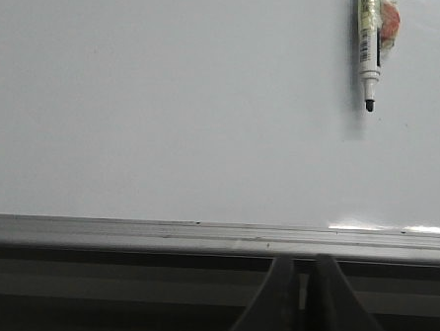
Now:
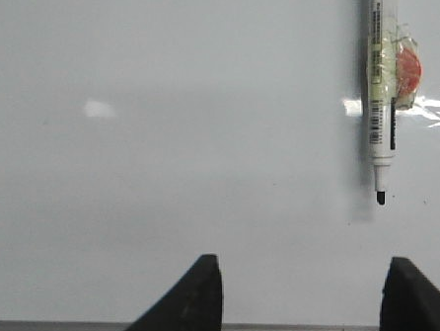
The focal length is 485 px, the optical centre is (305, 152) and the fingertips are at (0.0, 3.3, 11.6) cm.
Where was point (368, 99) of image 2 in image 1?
[359, 31]
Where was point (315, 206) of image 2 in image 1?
[313, 125]
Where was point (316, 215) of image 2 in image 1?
[314, 133]
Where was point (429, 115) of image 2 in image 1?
[408, 57]
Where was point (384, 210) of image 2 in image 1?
[372, 130]
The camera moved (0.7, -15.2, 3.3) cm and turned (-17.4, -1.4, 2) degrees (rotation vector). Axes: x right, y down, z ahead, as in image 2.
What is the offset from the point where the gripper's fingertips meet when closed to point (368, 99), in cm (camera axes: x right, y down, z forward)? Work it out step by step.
In image 1: (359, 31)
Lens distortion: small
With the camera's turn undone = (359, 31) rotated by (17.4, 1.4, -2) degrees = (372, -147)
Shift in y = -147 - 99 = -246 px
Pixels from centre = -147 - 152 = -299 px
Depth = (focal length * move down - pixels from centre * move ahead) / shift = (485 * (-15.2) - (-299) * 3.3) / (-246) = (-7372 - (-986.7)) / (-246) = -6385.3 / (-246) = 26.0 cm
Right of the camera = (x - centre x) * depth / focal length = (368 - 305) * 26.0 / 485 = 3.4 cm
Down from the camera = (y - centre y) * depth / focal length = (99 - 152) * 26.0 / 485 = -2.8 cm
From the fingertips = (right, down, depth) - fingertips = (3.4, -2.8, 26.0) - (0.0, 3.3, 11.6) = (3.4, -6.1, 14.4) cm
Between the fingers? no
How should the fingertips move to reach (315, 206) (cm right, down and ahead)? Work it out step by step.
In image 1: (313, 125)
Lens distortion: small
With the camera's turn undone = (313, 125) rotated by (17.4, 1.4, -2) degrees = (322, -31)
Shift in y = -31 - 206 = -237 px
Pixels from centre = -31 - 152 = -183 px
Depth = (focal length * move down - pixels from centre * move ahead) / shift = (485 * (-15.2) - (-183) * 3.3) / (-237) = (-7372 - (-603.9)) / (-237) = -6768.1 / (-237) = 28.6 cm
Right of the camera = (x - centre x) * depth / focal length = (315 - 305) * 28.6 / 485 = 0.6 cm
Down from the camera = (y - centre y) * depth / focal length = (206 - 152) * 28.6 / 485 = 3.2 cm
From the fingertips = (right, down, depth) - fingertips = (0.6, 3.2, 28.6) - (0.0, 3.3, 11.6) = (0.6, -0.1, 17.0) cm
Between the fingers? no
